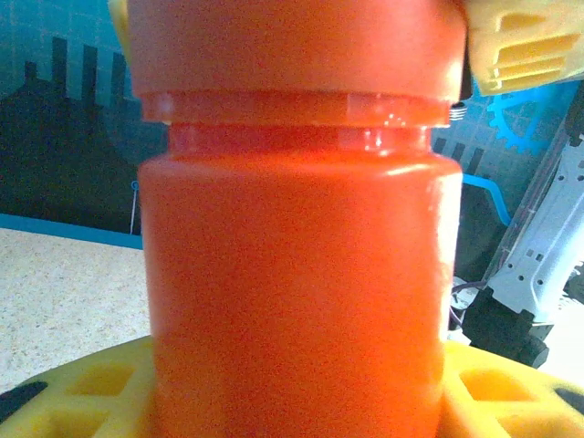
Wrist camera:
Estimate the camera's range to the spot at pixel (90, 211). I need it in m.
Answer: Approximately 0.63m.
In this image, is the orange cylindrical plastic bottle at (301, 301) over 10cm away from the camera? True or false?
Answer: False.
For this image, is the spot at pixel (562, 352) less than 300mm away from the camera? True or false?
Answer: False.
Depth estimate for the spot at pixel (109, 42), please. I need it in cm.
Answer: Approximately 54cm.
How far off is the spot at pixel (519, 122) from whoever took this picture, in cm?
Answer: Approximately 68cm.
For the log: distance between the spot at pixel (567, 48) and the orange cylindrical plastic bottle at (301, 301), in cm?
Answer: Approximately 6cm.
